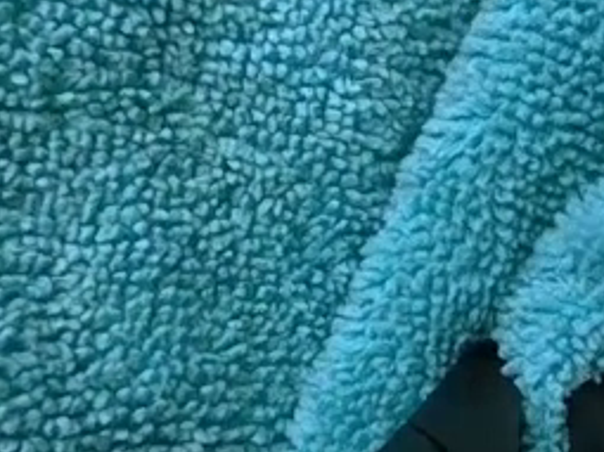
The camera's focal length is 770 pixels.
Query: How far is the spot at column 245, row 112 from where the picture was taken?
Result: ~10.0 centimeters.
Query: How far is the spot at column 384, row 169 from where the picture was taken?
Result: ~10.3 centimeters.
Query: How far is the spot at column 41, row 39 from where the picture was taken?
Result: ~9.5 centimeters.
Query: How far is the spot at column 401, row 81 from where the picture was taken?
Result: ~10.1 centimeters.
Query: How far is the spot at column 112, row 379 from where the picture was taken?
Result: ~10.0 centimeters.
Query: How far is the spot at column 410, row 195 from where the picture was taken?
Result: ~9.9 centimeters.
